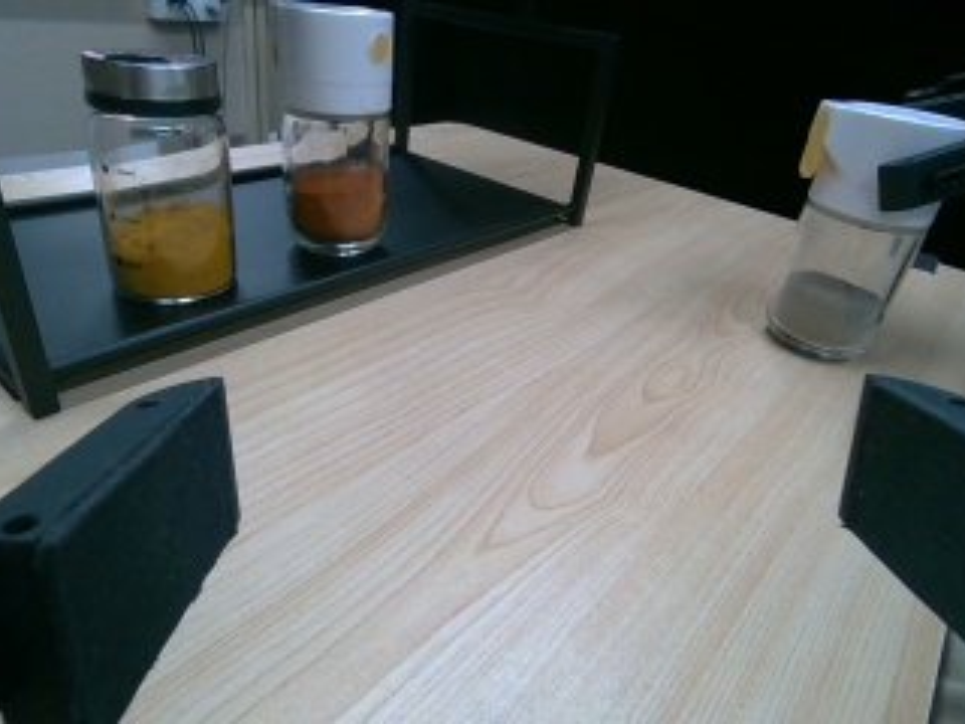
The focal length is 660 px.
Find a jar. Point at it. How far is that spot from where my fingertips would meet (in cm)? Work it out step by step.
Where the fingertips would meet: pixel (522, 406), depth ≈ 11.4 cm
Jar: pixel (863, 227), depth ≈ 34.3 cm
Forward = object depth - fingertip depth = 34.3 - 11.4 = 22.9 cm
Right of the fingertips ≈ 20.0 cm
Down from the fingertips ≈ -7.9 cm
Straight-line distance = sqrt(forward^2 + right^2 + down^2) = sqrt(22.9^2 + 20.0^2 + (-7.9)^2) = 31.4 cm
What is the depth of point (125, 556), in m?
0.071
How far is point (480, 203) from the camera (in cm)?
52.8
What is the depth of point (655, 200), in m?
0.655
